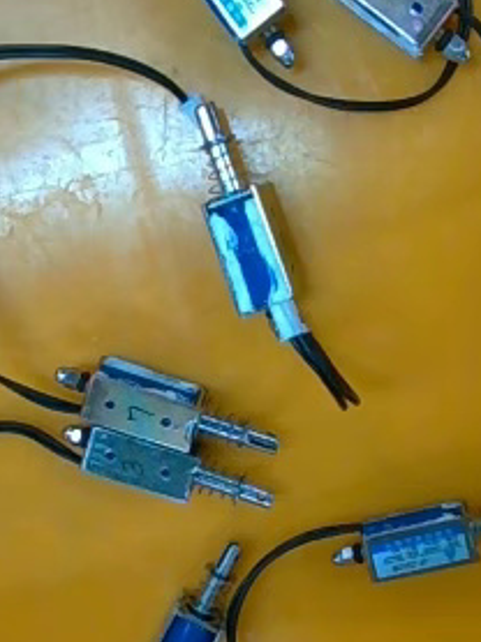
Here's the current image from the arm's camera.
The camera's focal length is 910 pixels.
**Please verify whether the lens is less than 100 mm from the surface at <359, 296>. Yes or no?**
No

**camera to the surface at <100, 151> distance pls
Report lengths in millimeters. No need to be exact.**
Roughly 239 mm from the viewpoint.

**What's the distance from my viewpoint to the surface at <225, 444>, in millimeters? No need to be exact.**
249 mm.

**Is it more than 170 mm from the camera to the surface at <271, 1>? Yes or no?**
Yes

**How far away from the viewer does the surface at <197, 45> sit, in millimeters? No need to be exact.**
233 mm from the camera.

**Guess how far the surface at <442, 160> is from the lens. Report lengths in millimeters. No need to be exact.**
Roughly 233 mm from the viewpoint.

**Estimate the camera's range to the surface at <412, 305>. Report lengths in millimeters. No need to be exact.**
The surface at <412, 305> sits about 239 mm away.

